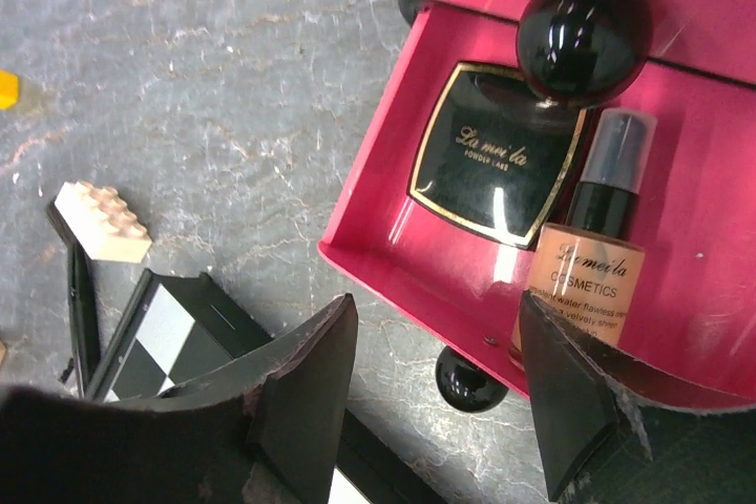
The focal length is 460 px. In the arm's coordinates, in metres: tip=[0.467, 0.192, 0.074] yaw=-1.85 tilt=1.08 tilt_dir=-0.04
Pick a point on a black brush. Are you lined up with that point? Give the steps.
Black brush: at (81, 288)
Going straight down, the gripper lands at: (484, 307)
Offset right in the image ≈ -0.312 m
Offset up in the image ≈ 0.017 m
Image right, in the arm's axes = (cos(yaw), sin(yaw)) = (cos(-1.85), sin(-1.85)) = (-0.276, -0.961)
Image up, in the arm's axes = (-sin(yaw), cos(yaw)) = (0.961, -0.276)
Move = offset right × image right + offset up × image up = -0.312 × (-0.276, -0.961) + 0.017 × (0.961, -0.276) = (0.102, 0.295) m
Goal = tip + move = (0.467, 0.192) + (0.102, 0.295) = (0.569, 0.487) m
Length of the move = √(0.102² + 0.295²) = 0.312 m
Lined up (within 0.02 m)? 0.312 ≥ 0.02, so no
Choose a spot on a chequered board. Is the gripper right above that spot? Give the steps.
Chequered board: at (173, 352)
Going straight down, the gripper lands at: (484, 307)
Offset right in the image ≈ -0.165 m
Offset up in the image ≈ -0.022 m
Image right, in the arm's axes = (cos(yaw), sin(yaw)) = (cos(-1.85), sin(-1.85)) = (-0.276, -0.961)
Image up, in the arm's axes = (-sin(yaw), cos(yaw)) = (0.961, -0.276)
Move = offset right × image right + offset up × image up = -0.165 × (-0.276, -0.961) + (-0.022) × (0.961, -0.276) = (0.024, 0.165) m
Goal = tip + move = (0.467, 0.192) + (0.024, 0.165) = (0.491, 0.357) m
Length of the move = √(0.024² + 0.165²) = 0.167 m
Lined up (within 0.02 m)? 0.167 ≥ 0.02, so no
